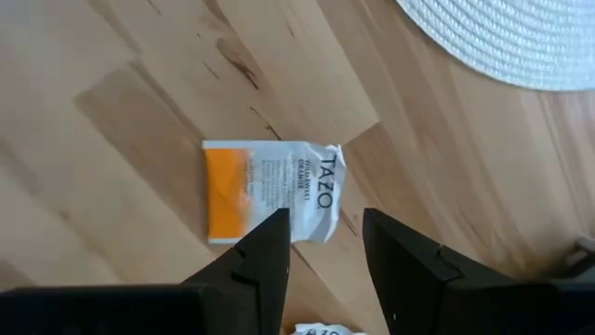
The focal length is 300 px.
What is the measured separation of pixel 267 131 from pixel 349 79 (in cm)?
5.8

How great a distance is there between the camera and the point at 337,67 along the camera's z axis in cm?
17.7

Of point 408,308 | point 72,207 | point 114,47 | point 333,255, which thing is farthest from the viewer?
point 333,255

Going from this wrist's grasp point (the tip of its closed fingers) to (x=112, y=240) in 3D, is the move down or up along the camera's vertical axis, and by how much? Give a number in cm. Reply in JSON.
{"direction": "down", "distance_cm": 2.6}

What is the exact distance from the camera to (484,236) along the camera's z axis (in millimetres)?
242

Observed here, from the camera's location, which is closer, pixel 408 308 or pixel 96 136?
pixel 408 308

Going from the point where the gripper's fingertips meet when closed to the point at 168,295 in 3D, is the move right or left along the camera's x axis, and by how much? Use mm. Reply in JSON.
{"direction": "left", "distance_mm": 26}

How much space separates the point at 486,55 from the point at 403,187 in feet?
0.327

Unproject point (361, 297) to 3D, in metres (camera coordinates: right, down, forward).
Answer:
(0.045, 0.100, 0.234)

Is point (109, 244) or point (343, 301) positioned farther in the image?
point (343, 301)

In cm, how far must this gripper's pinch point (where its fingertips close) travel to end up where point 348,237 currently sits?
11.2

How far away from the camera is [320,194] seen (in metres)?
0.202

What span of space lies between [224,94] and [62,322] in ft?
0.485

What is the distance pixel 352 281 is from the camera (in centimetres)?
22.8

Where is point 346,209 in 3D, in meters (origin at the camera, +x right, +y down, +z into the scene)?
(0.029, 0.029, 0.208)

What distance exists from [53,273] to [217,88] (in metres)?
0.151

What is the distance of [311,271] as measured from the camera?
21.8cm

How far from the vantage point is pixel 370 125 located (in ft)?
0.629

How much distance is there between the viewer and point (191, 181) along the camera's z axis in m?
0.183

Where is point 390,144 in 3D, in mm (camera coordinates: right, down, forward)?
(57, -16, 199)

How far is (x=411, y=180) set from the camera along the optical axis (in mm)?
210

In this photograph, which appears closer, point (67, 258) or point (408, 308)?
point (408, 308)

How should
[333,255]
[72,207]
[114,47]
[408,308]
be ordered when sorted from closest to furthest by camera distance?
1. [408,308]
2. [114,47]
3. [72,207]
4. [333,255]

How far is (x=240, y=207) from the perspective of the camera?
19.3 cm

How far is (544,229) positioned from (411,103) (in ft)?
0.570

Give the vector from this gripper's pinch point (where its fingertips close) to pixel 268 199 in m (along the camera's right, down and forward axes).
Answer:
(-0.033, 0.001, 0.084)

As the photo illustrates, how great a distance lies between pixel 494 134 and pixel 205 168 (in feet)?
0.649
